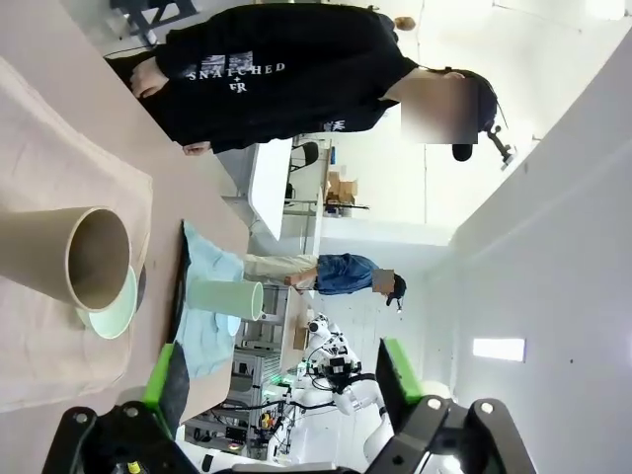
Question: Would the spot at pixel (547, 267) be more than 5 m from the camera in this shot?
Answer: no

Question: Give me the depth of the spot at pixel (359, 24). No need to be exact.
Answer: 0.7 m

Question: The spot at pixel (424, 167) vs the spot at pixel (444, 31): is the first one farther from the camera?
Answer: yes

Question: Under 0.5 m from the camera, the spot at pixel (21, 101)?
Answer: yes

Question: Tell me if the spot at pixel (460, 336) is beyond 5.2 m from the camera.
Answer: no

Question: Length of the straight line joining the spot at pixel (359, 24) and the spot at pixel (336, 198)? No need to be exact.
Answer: 3.7 m

